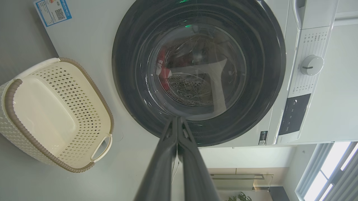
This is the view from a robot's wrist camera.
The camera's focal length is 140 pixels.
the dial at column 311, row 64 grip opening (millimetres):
50
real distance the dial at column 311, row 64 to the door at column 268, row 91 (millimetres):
122
